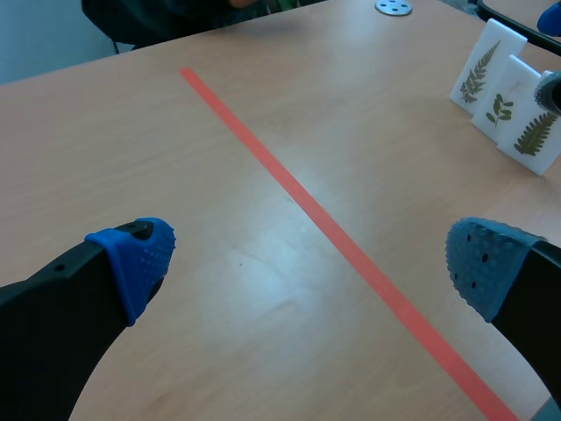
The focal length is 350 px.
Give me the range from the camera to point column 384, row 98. 19.2 inches from the camera.
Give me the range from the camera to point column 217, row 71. 20.3 inches from the camera.
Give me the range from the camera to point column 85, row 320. 3.1 inches from the camera.
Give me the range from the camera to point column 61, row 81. 19.6 inches from the camera.
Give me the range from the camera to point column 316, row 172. 15.8 inches from the camera.
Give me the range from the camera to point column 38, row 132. 17.0 inches from the camera.
